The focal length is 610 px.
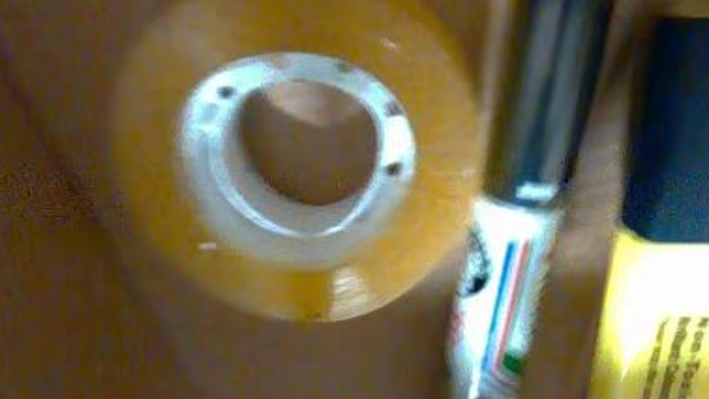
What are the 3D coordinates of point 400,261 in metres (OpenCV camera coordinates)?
(0.008, 0.011, 0.103)

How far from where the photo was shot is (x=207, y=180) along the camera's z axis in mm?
101

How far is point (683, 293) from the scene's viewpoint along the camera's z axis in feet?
0.32

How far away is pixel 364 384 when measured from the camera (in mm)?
132

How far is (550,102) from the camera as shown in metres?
0.09

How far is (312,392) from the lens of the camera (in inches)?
5.31

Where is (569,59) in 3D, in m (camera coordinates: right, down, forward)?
(0.031, -0.020, 0.086)

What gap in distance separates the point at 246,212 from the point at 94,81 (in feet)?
0.12

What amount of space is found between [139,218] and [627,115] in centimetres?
8.3

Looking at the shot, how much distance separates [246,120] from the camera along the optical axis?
4.32 inches

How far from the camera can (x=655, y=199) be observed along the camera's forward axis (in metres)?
0.09

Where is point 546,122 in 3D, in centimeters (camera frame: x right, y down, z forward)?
(2.9, -1.1, 9.0)

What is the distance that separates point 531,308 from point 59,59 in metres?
0.09

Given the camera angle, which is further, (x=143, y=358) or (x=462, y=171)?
(x=143, y=358)

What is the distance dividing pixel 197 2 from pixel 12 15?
3.9cm

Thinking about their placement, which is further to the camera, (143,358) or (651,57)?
(143,358)

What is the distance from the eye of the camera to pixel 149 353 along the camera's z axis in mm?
127

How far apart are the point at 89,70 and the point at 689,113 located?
0.10 m

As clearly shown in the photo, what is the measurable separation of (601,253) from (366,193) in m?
0.05

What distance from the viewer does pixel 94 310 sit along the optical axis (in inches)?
4.56

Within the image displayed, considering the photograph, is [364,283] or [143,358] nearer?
[364,283]
